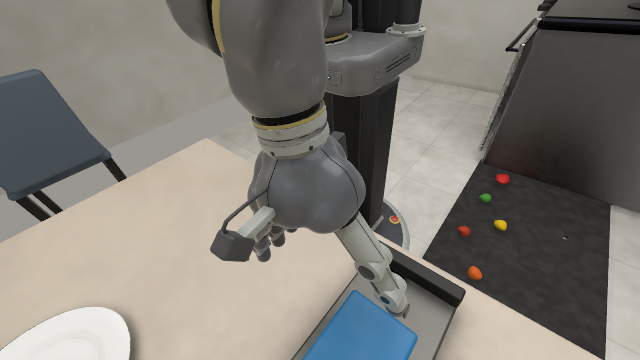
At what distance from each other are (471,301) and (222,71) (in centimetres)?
322.6

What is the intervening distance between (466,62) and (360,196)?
123.08 inches

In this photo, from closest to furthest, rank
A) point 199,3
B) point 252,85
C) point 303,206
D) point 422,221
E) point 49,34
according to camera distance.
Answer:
point 199,3 → point 252,85 → point 303,206 → point 422,221 → point 49,34

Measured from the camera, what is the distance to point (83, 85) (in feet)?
6.871

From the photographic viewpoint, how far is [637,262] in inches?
47.59

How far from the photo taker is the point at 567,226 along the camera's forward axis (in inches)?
54.00

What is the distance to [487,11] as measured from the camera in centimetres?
233.0

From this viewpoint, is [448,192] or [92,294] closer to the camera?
[92,294]

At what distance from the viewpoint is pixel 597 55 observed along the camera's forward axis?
3.892 feet

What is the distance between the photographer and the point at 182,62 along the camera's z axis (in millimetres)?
2590

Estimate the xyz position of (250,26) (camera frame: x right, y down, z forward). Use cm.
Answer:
(-3.4, -7.4, 12.2)

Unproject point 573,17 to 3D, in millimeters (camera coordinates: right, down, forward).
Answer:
(1174, -752, 1171)

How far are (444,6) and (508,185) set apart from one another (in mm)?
1973

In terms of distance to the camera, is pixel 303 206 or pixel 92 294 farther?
pixel 92 294

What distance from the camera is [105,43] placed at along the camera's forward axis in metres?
2.098

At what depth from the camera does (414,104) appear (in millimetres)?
2593

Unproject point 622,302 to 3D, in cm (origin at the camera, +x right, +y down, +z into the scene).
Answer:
(129.8, 52.6, 108.5)

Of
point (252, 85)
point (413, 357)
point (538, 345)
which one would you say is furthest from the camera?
point (538, 345)

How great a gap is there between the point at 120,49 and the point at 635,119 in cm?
348.7

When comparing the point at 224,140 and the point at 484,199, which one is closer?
the point at 484,199

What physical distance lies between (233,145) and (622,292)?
253.6cm

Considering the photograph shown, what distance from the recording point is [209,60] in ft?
9.141

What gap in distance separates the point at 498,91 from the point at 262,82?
10.542 feet
